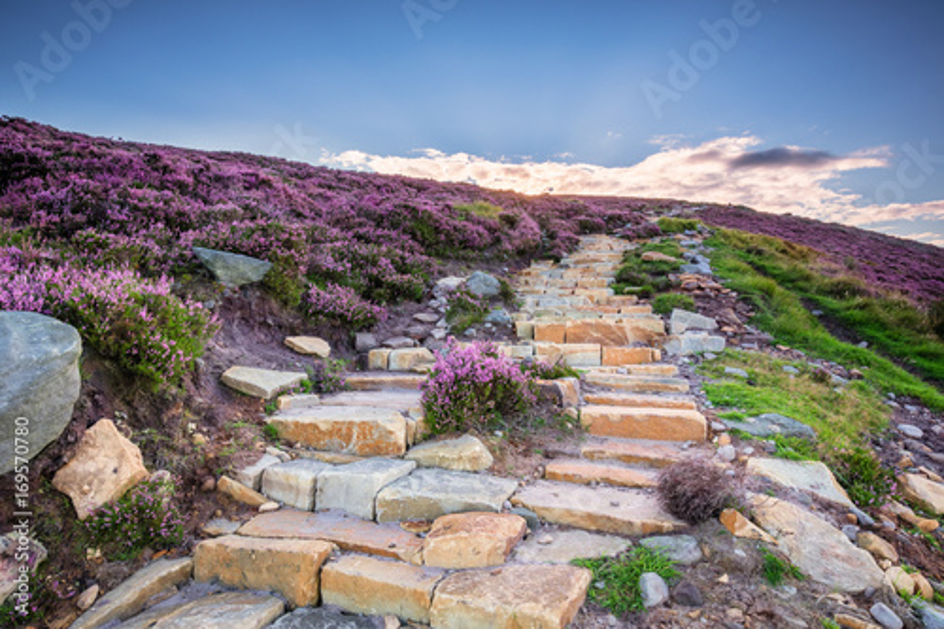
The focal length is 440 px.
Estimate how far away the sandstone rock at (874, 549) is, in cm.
351.0
